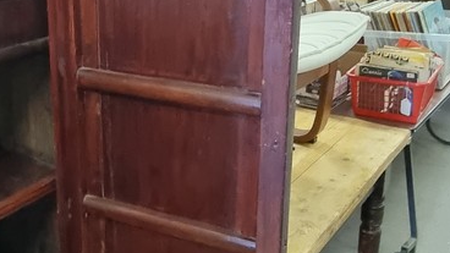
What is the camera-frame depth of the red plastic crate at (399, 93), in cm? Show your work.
Edges: (350, 93), (434, 94)
True size across the view ≈ 27.9 cm
Size in pixels = sqrt((434 - 350)^2 + (94 - 93)^2) = 84 px
Focal length ≈ 630 px
Distance = focal length * true size / size in pixels = 630 * 27.9 / 84 = 209.2 cm
